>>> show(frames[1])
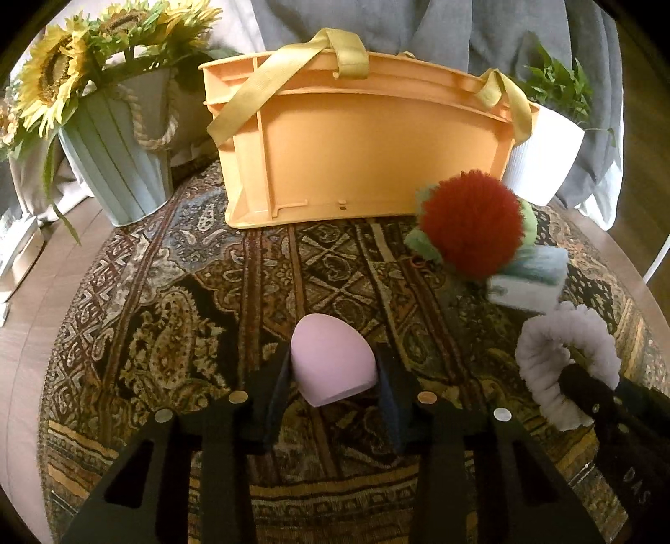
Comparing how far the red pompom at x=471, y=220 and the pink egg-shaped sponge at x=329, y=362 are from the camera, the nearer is the pink egg-shaped sponge.
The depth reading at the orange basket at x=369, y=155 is 7 inches.
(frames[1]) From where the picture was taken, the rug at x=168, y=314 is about 6 inches away.
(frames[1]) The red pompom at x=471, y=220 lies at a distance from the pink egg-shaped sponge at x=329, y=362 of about 5 inches.
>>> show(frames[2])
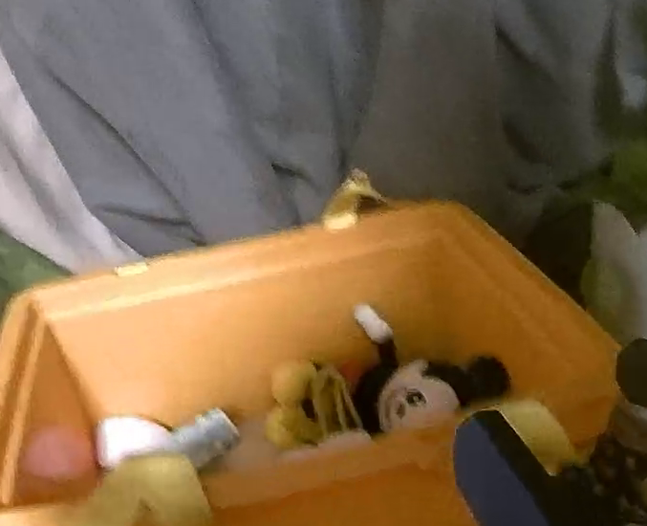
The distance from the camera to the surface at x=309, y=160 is 16 inches.
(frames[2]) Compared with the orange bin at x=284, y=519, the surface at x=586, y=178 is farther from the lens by 11 inches.
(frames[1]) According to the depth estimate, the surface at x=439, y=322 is 6 inches from the camera.
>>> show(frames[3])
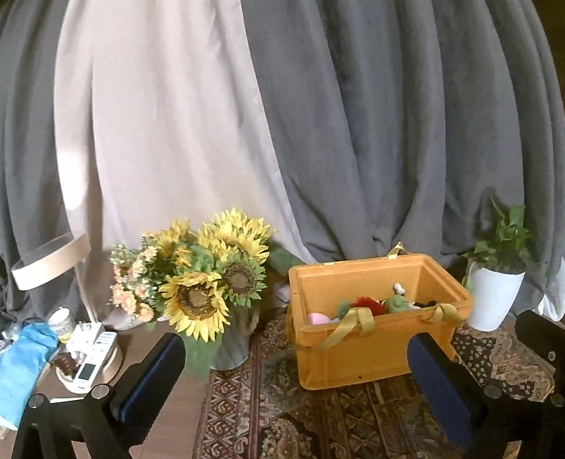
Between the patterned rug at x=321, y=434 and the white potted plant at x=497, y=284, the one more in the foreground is the patterned rug.
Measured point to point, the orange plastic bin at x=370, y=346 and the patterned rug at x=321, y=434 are 6 inches apart.
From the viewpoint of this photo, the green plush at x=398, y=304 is 17 inches away.
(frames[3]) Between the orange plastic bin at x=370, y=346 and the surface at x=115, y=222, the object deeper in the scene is the surface at x=115, y=222.
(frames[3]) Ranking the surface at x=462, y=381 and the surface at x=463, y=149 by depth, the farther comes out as the surface at x=463, y=149.
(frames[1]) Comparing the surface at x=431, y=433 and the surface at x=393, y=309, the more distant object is the surface at x=393, y=309.
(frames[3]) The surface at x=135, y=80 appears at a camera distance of 16 inches.
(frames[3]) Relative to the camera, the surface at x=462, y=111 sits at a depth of 17 inches.
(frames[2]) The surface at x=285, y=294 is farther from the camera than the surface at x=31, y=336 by 2 inches.
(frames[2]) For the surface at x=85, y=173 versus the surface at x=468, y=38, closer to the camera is the surface at x=468, y=38.
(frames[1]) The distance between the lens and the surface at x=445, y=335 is 6 inches.
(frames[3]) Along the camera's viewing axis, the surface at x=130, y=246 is 20 inches out.
